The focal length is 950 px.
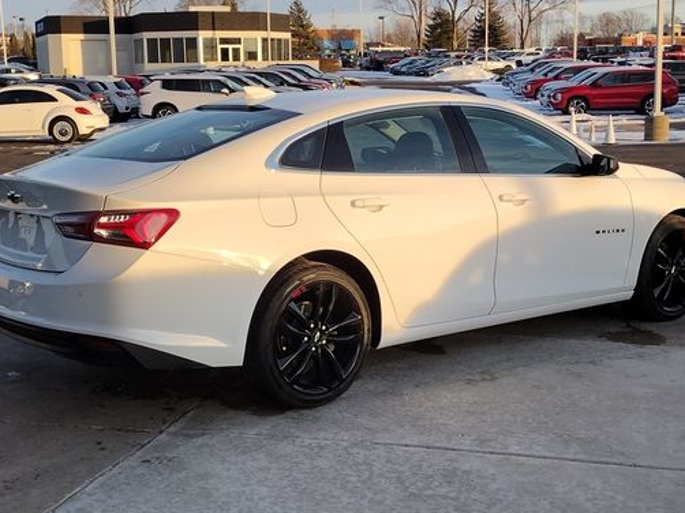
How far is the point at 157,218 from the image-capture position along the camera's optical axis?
4.37m

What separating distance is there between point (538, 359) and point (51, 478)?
117 inches

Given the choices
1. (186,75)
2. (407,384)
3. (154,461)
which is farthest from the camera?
(186,75)

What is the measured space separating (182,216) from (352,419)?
1.32m

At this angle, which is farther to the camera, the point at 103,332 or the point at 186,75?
the point at 186,75

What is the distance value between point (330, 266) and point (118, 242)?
1.09 m

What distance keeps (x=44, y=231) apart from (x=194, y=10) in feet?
227

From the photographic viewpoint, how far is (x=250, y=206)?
4602 mm

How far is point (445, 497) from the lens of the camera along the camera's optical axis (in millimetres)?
3855

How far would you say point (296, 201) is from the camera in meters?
4.75

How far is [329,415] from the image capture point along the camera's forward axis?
190 inches

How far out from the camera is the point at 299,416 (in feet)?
15.7

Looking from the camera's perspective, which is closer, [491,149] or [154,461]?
[154,461]

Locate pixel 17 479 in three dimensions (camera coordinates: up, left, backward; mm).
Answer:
(-950, 1386, -4057)

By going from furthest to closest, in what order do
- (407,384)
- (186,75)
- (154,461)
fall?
(186,75) > (407,384) > (154,461)

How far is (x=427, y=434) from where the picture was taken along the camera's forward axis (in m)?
4.54

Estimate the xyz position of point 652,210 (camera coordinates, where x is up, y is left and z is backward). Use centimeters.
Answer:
(30, -205, -628)

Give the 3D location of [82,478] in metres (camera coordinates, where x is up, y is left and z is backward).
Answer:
(-0.95, 1.11, -4.06)

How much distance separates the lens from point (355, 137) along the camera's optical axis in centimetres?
519

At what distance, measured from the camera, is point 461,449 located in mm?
4347

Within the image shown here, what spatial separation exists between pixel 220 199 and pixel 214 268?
0.34m

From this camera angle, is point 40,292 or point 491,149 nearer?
point 40,292

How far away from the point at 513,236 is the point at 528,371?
0.79 metres
